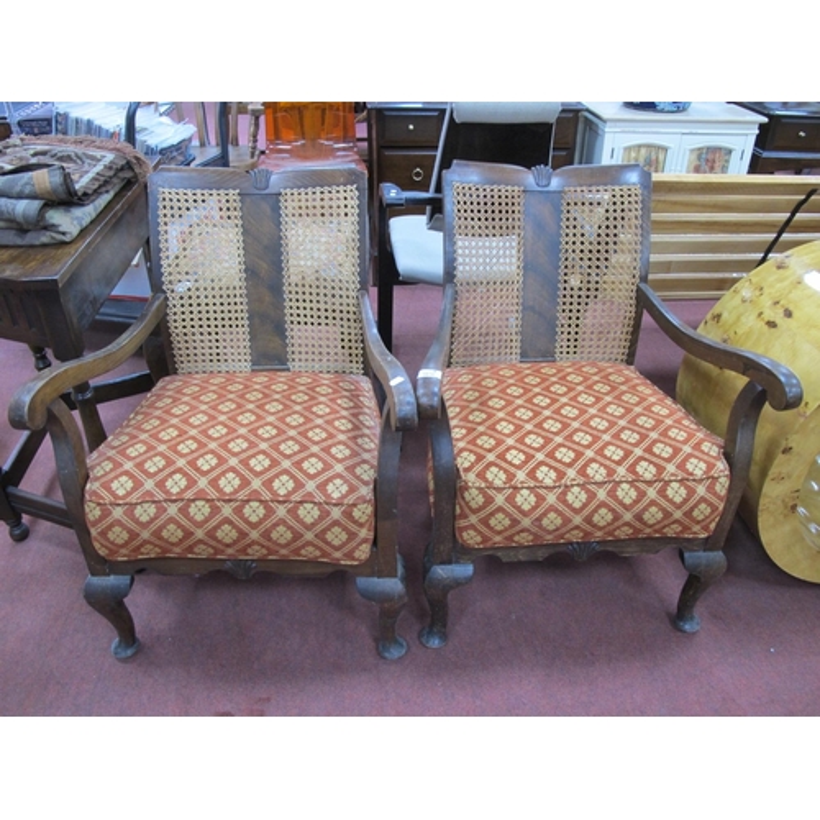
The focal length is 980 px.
Operator: i need the depth for the cane back panel seen at (261, 273)
Robot: About 6.8 ft
Operator: Is the cane back panel seen at (261, 273) small enough across to fit a 2.7 ft opening? Yes or no?
Robot: Yes
Operator: Whats the length of the upholstered seat cushion seen at (240, 469)
Robot: About 1.7 ft
